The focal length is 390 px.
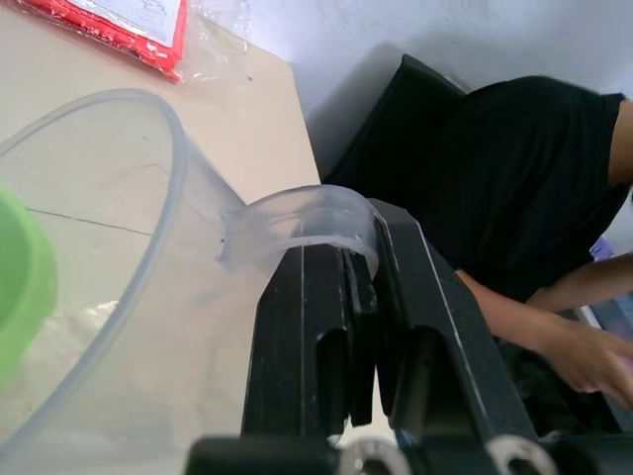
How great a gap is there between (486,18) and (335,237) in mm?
800

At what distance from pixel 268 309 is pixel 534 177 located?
2.218ft

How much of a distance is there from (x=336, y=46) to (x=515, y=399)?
0.72m

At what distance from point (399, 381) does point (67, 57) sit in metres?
0.42

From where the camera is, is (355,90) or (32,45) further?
(355,90)

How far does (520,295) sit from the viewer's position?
74.1 centimetres

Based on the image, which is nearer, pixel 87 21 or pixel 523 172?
pixel 87 21

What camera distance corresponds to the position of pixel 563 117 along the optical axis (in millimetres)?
599

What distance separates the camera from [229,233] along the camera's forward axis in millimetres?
88

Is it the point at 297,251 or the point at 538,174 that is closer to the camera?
the point at 297,251

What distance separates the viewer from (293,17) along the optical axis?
624 millimetres

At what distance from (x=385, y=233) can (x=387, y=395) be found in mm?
30

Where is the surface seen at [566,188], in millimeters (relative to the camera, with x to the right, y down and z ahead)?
(406, -76, 622)

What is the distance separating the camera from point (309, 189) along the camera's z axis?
0.09 m

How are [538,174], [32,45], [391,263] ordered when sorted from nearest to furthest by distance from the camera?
1. [391,263]
2. [32,45]
3. [538,174]

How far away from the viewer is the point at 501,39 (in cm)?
73.0

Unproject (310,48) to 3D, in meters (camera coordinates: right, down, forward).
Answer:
(-0.012, -0.327, 0.677)

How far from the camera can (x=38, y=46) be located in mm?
339

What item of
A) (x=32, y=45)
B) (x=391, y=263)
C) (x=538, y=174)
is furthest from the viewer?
(x=538, y=174)

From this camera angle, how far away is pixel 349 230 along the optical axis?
7.5 centimetres

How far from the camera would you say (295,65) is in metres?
0.69

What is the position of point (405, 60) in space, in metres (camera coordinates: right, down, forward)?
(0.164, -0.325, 0.717)
